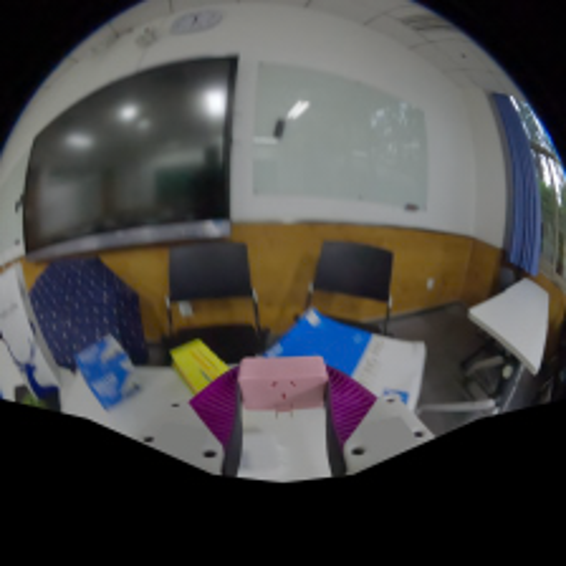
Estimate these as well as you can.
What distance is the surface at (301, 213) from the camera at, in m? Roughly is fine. Looks like 1.37 m.
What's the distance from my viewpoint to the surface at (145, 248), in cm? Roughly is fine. It's roughly 119 cm from the lens.
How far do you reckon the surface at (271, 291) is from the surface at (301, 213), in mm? Best guess: 563 mm.
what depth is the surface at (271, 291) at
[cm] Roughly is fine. Roughly 152 cm.
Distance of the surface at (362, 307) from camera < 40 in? No.
